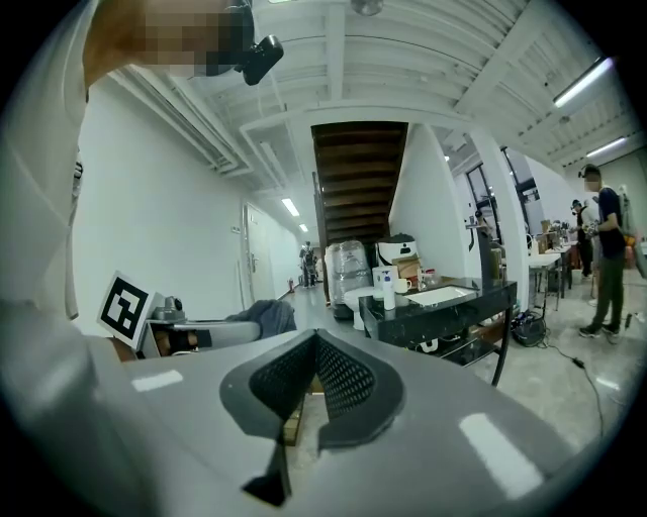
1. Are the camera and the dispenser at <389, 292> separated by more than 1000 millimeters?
Nope
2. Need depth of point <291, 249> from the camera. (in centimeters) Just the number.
504
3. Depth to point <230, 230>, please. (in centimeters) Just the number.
197
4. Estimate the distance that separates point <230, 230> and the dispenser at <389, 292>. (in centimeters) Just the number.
210
